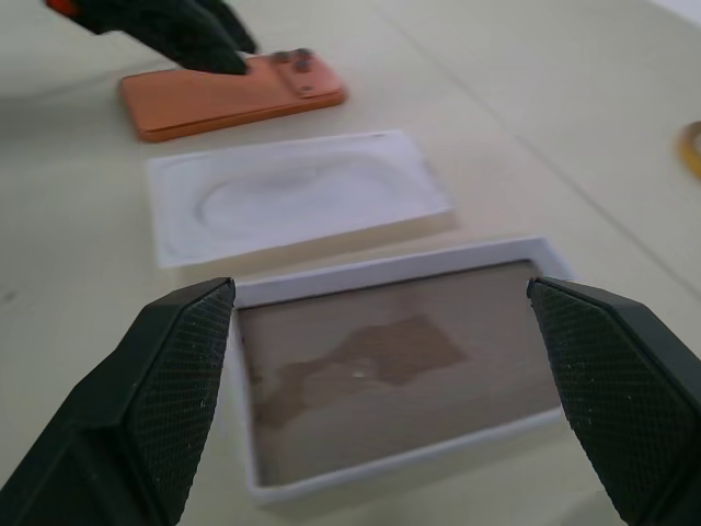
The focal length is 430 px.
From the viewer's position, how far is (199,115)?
0.996 ft

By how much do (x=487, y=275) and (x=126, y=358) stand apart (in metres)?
0.21

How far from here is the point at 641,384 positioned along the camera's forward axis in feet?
0.21

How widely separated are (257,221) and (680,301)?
0.25 metres

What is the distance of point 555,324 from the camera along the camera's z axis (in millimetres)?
90

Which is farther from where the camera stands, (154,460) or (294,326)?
(294,326)

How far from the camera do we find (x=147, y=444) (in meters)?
0.06

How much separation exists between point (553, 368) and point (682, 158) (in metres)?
0.36

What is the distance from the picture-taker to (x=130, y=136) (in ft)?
1.00

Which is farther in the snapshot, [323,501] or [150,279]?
[150,279]

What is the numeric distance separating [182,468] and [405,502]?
0.403 feet

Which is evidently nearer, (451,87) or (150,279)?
(150,279)

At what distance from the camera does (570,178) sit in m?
0.32

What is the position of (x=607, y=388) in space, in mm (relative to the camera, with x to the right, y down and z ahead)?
(45, 21, 73)

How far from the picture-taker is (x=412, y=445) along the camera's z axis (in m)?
0.18

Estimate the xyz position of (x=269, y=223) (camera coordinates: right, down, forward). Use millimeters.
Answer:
(-45, -24, 259)

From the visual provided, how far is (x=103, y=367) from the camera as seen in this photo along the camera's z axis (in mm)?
63

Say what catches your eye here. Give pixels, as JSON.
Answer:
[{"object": "phone", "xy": [230, 92]}]
